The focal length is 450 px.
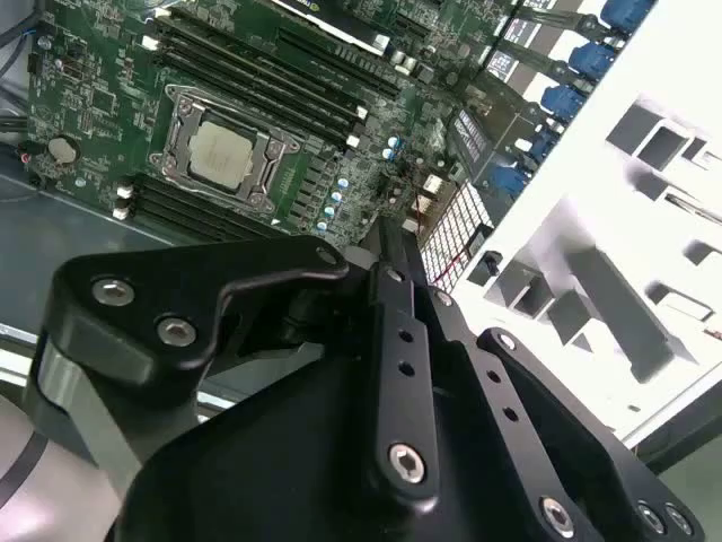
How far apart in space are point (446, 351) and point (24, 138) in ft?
1.278

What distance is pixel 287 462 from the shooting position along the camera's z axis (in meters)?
0.064

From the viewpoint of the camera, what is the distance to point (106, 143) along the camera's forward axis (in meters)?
0.340

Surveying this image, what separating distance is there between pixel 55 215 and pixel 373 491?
37.7cm

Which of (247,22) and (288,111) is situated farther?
(288,111)

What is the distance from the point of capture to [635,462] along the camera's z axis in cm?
9.1

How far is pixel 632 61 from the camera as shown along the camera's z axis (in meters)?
0.161

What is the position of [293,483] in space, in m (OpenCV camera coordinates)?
(-0.009, 0.030, 0.062)

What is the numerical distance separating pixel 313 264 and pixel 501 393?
51 mm

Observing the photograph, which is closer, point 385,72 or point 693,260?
point 385,72

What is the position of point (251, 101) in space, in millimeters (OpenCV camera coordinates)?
(-78, -119, 319)

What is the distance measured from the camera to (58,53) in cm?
30.6

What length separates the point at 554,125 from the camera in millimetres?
212

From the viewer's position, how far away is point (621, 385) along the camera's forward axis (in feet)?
1.584

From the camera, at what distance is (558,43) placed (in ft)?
0.976

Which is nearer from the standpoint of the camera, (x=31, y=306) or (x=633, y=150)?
(x=31, y=306)

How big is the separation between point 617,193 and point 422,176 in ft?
0.535

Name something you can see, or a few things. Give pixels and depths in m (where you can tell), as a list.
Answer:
- processor socket (216, 153): 0.334 m
- pale fixture (632, 283)
